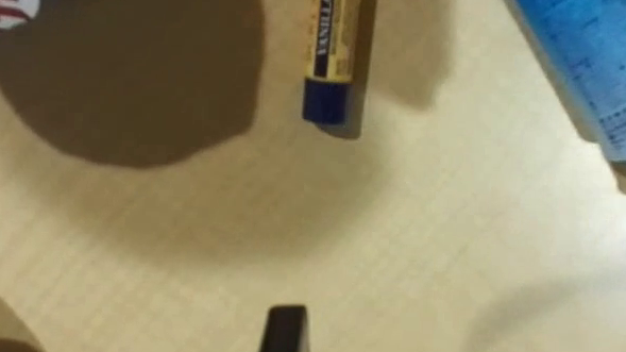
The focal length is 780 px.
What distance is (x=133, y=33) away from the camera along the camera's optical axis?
0.926 ft

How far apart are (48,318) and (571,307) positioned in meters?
0.205

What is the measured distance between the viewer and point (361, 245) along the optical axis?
0.293 metres

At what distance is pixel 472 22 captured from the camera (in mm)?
271

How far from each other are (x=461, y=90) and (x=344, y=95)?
0.139 feet

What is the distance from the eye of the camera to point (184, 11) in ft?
0.915

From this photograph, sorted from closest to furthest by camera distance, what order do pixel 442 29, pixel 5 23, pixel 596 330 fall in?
pixel 5 23 → pixel 442 29 → pixel 596 330

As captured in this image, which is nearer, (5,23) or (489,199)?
(5,23)

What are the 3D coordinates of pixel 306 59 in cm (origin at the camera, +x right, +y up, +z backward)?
(-0.2, 4.0, -27.8)

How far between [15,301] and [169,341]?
61 mm

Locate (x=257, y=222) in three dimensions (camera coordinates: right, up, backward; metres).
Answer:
(-0.021, -0.018, -0.295)

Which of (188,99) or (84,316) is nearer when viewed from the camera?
(188,99)

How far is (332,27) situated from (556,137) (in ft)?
0.293

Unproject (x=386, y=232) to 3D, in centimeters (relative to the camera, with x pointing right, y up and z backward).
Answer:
(2.8, -2.1, -29.1)

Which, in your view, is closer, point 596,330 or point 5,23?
point 5,23

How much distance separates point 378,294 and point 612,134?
10.4cm

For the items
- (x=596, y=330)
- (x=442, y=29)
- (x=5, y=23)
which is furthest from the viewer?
(x=596, y=330)

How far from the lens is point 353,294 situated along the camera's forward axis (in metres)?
0.298

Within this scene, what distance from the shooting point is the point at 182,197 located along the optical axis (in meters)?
0.295

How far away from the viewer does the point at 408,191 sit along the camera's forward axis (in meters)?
0.287

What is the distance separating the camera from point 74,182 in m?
0.297

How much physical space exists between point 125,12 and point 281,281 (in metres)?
0.110

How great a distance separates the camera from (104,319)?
310mm
